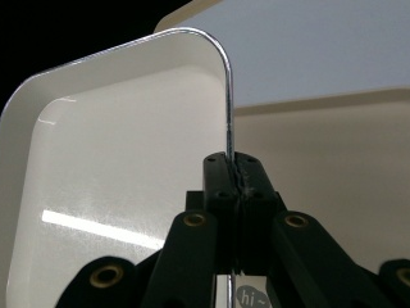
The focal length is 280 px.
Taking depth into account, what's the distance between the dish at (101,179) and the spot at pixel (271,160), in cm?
Approx. 15.7 cm.
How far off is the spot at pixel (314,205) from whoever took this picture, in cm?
Approx. 22.4 cm.
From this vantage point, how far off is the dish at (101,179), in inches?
Approx. 7.5 in.
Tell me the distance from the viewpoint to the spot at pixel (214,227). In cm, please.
Approx. 6.7 cm.
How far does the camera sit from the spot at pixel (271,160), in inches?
Approx. 10.6 in.
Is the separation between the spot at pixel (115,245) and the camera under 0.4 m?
Yes.
